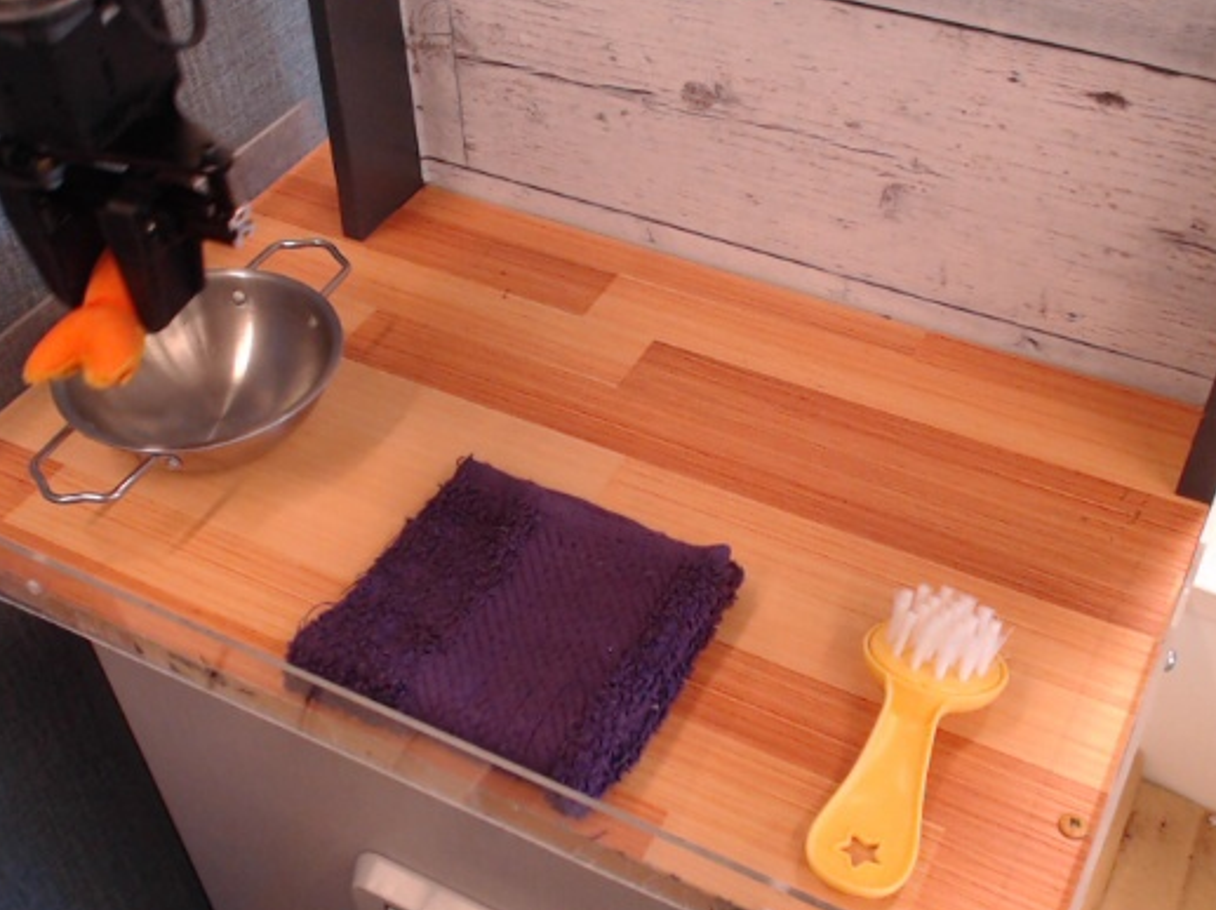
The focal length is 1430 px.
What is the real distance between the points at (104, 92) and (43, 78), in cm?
1.7
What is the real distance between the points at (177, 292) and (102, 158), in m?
0.057
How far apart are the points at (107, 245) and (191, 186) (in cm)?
5.3
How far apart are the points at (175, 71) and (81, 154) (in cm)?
4.2
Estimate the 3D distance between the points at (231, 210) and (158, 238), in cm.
2.5
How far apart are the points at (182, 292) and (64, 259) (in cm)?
3.6
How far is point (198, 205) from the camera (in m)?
0.416
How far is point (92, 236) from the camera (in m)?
0.455
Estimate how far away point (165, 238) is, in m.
0.423
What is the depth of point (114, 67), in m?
0.401
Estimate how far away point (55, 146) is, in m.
0.405
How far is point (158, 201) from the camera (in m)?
0.415
